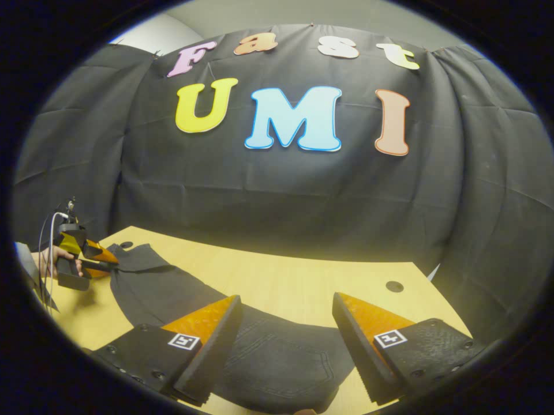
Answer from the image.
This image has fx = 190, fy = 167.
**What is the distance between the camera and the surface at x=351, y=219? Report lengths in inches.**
26.8 in.

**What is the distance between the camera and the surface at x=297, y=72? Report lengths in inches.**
22.7 in.

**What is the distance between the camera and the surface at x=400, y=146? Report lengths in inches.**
22.1 in.

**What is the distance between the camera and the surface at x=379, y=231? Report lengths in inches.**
26.0 in.

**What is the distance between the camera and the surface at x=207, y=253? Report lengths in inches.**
22.9 in.

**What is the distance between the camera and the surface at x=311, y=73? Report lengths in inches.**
22.4 in.

